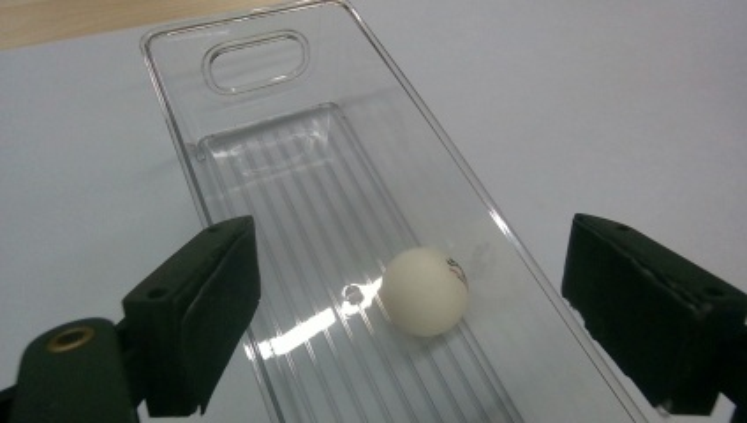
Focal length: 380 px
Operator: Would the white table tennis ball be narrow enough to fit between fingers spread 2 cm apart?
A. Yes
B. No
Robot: B. No
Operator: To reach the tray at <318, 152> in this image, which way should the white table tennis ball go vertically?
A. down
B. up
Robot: B. up
